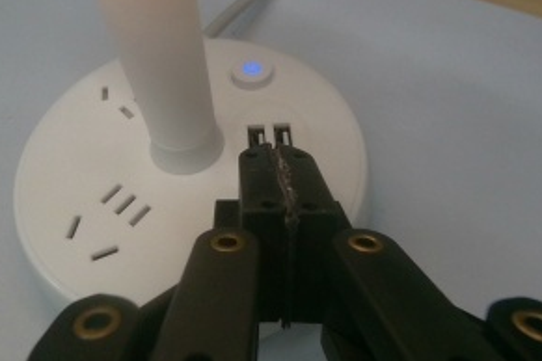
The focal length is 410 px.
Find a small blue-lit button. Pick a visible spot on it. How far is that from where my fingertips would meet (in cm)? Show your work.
Where the fingertips would meet: pixel (264, 181), depth: about 11.2 cm
Small blue-lit button: pixel (254, 69), depth: about 15.2 cm
Forward = object depth - fingertip depth = 15.2 - 11.2 = 4.0 cm
Right of the fingertips: about -0.1 cm
Down from the fingertips: about -4.0 cm
Distance = sqrt(forward^2 + right^2 + down^2) = sqrt(4.0^2 + (-0.1)^2 + (-4.0)^2) = 5.7 cm
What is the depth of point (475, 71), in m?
0.189
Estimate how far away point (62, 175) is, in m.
0.131
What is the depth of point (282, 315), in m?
0.079
